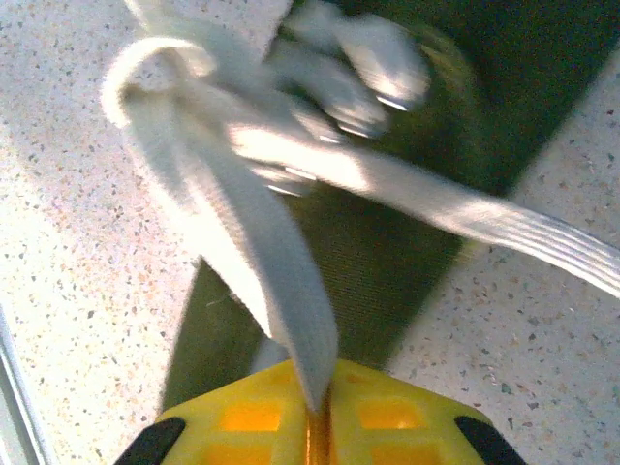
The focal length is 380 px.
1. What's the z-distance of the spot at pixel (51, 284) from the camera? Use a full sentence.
Looking through the camera, the spot at pixel (51, 284) is about 0.214 m away.
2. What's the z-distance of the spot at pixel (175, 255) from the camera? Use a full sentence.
Looking through the camera, the spot at pixel (175, 255) is about 0.185 m away.
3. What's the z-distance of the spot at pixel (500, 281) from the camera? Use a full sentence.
Looking through the camera, the spot at pixel (500, 281) is about 0.137 m away.
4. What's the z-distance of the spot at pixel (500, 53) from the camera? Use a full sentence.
Looking through the camera, the spot at pixel (500, 53) is about 0.131 m away.
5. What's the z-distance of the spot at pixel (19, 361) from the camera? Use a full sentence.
Looking through the camera, the spot at pixel (19, 361) is about 0.222 m away.
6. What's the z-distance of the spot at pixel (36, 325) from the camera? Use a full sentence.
Looking through the camera, the spot at pixel (36, 325) is about 0.218 m away.
